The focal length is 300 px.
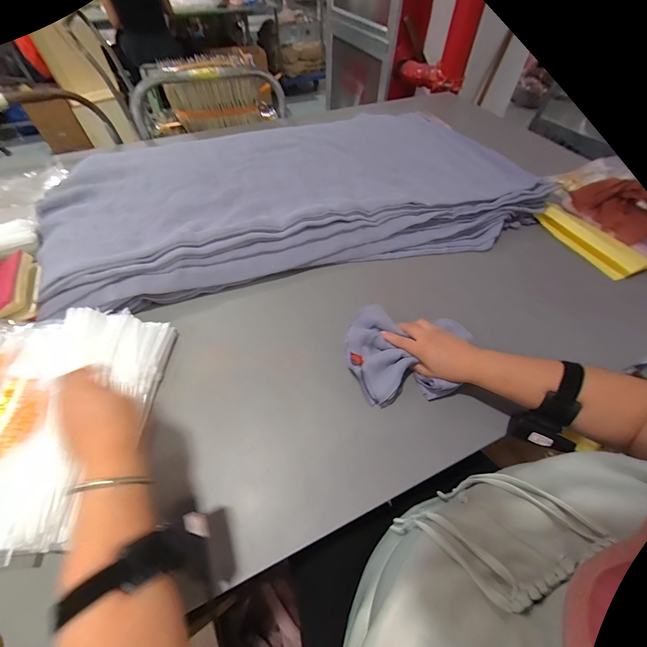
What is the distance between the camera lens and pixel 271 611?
0.75 meters

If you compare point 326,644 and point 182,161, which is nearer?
point 326,644

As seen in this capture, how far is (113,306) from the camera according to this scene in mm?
508

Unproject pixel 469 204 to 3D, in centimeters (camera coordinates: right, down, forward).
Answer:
(34.3, -27.9, 69.1)

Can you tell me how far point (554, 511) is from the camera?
0.23m

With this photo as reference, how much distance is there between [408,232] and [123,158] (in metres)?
0.75

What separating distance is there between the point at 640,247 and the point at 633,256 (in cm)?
3.8

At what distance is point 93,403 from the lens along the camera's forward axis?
0.984 feet

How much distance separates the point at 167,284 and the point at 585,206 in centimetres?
95.6

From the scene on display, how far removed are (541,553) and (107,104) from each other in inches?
83.73

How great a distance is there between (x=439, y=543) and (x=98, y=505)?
0.29 m

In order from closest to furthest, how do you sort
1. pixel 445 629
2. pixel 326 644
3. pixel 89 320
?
pixel 445 629
pixel 326 644
pixel 89 320

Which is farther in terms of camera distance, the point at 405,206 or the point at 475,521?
the point at 405,206

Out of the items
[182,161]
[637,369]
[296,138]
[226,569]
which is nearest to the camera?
[226,569]

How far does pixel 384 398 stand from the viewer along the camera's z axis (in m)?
0.44

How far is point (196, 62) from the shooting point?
40.53 inches

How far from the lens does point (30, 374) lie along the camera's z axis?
0.45 m

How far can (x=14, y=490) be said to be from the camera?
1.167ft

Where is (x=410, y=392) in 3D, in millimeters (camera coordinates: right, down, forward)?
(137, 108, 464)

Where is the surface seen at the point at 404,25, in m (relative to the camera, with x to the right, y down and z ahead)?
(0.362, -1.336, 1.322)

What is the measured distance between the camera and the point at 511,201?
68.8 centimetres

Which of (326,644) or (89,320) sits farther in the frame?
(89,320)

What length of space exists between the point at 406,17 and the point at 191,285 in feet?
5.27
